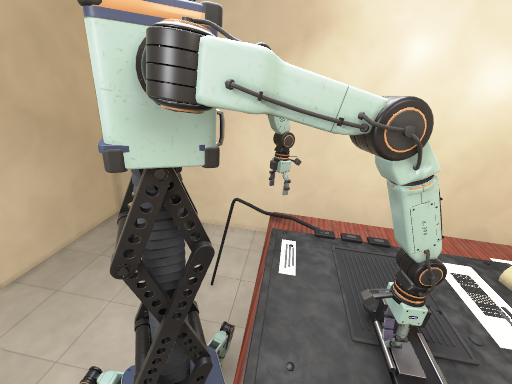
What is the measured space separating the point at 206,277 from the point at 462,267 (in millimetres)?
1564

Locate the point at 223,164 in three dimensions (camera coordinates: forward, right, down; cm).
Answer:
(237.5, -31.4, -26.6)

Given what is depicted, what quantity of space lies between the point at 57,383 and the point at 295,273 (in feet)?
4.240

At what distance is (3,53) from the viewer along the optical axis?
1492mm

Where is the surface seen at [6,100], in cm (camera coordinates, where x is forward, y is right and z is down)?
(154.1, -156.5, -57.4)

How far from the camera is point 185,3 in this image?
0.382 meters

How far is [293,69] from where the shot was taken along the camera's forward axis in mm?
321

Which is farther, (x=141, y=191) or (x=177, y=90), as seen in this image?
(x=141, y=191)

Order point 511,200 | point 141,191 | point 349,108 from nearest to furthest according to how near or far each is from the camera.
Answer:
point 349,108 < point 141,191 < point 511,200

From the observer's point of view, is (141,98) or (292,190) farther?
(292,190)

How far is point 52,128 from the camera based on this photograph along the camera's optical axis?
1.860 meters

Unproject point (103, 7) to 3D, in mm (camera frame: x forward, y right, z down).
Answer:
(347, -215, -261)

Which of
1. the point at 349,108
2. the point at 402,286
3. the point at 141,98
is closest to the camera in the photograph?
the point at 349,108

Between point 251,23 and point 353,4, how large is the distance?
2.463 ft

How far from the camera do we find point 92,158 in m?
2.278

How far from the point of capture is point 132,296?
1.683 meters

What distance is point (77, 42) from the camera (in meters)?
1.970

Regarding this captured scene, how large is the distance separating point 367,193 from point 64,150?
8.571 ft

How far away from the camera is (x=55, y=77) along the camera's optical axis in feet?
6.006

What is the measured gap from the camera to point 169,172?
0.486 meters

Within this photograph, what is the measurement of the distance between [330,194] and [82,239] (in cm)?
231.0

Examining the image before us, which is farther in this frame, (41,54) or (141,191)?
(41,54)

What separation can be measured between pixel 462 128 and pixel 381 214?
92.5cm
